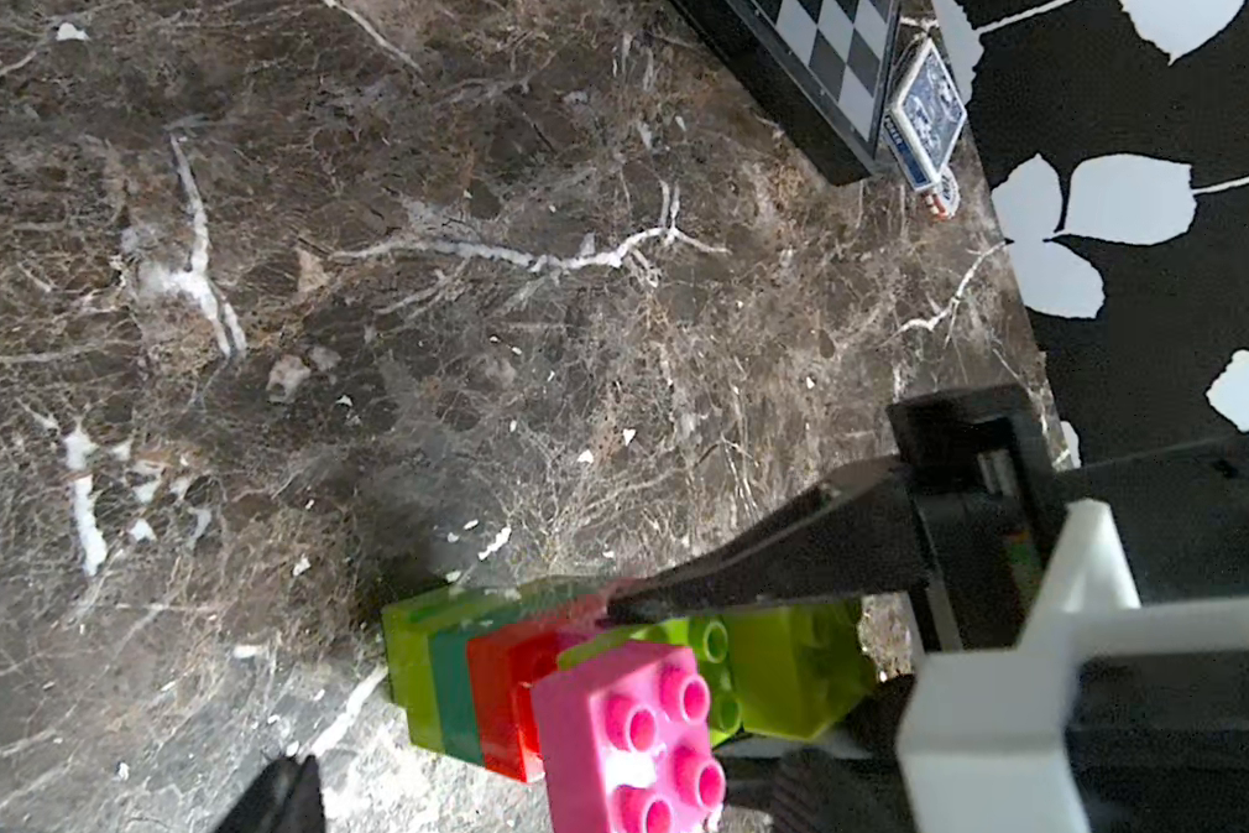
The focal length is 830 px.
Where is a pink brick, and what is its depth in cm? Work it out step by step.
Position in the image: (626, 751)
Opposite edges: (545, 771), (707, 744)
Size in pixels = √((707 − 545)² + (771 − 744)²) = 164 px
True size ≈ 3.5 cm
Distance from the camera = focal length × true size ÷ size in pixels = 830 × 3.5 ÷ 164 = 17.7 cm
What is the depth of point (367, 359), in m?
0.306
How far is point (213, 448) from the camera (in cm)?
26.7
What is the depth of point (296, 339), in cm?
29.0
